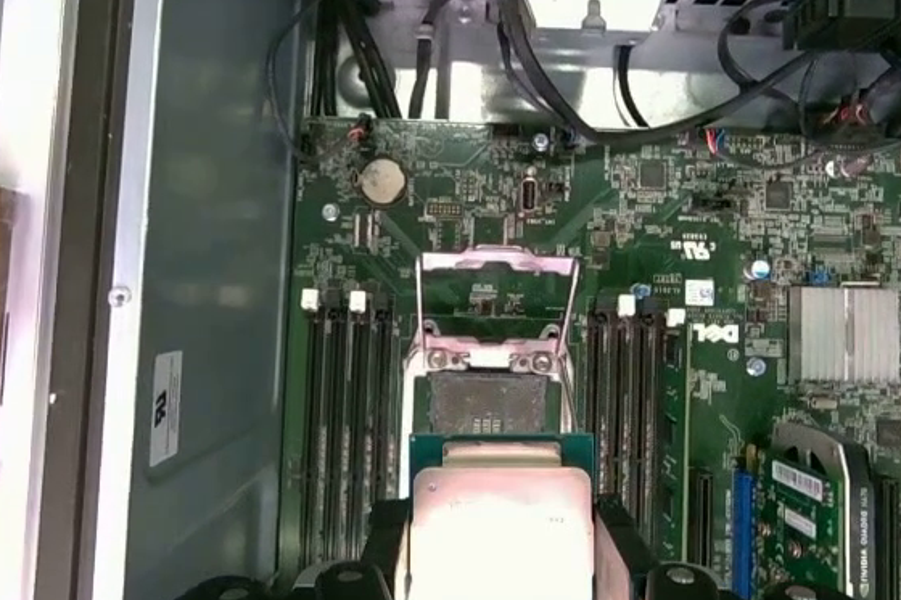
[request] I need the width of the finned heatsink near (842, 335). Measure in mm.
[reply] 47
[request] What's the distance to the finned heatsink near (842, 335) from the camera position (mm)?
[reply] 278
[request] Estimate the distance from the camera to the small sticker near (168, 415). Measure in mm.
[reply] 177
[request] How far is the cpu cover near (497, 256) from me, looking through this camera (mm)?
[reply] 283
